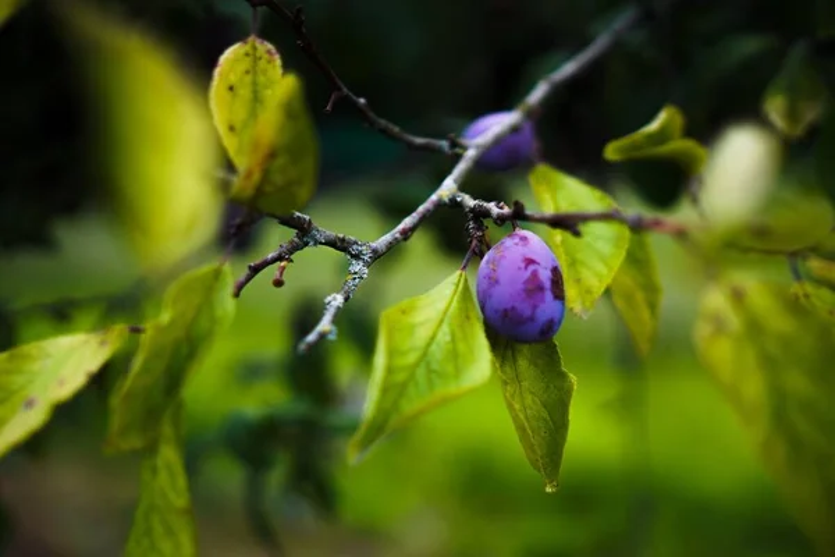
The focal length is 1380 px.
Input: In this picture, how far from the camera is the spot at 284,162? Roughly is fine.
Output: 17 in.
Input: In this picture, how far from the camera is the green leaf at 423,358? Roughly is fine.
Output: 18 in.
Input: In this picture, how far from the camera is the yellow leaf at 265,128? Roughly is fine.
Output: 17 in.
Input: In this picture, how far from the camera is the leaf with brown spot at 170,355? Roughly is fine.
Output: 19 in.
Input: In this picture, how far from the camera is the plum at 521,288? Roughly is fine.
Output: 20 in.
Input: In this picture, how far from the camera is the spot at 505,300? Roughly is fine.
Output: 20 in.
